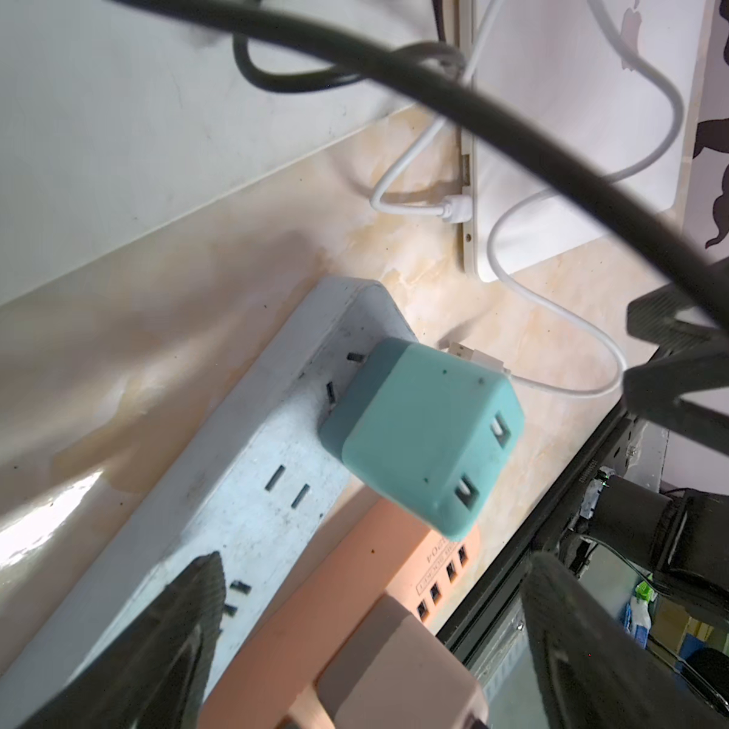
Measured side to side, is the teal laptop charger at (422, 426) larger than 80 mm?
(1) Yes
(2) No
(2)
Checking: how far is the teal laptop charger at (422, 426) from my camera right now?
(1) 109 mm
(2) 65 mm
(1)
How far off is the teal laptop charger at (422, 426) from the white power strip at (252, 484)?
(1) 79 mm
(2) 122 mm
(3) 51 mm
(3)
